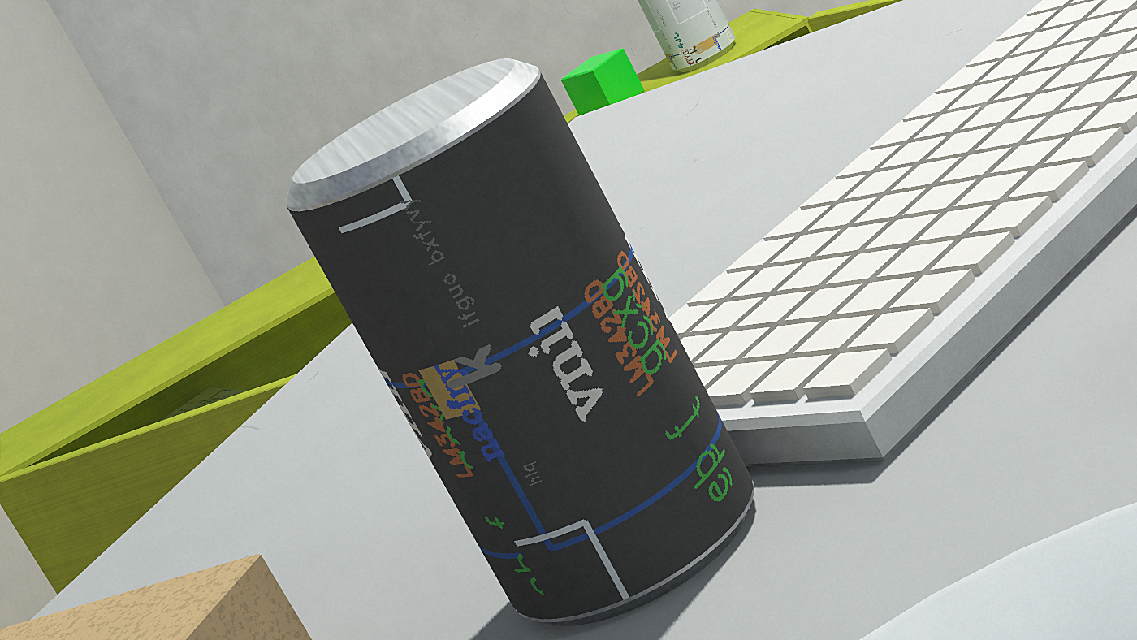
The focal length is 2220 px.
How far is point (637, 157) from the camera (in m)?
0.92
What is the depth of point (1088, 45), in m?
0.69
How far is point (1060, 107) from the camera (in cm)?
64.7
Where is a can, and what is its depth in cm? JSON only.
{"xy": [525, 343], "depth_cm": 49.2}
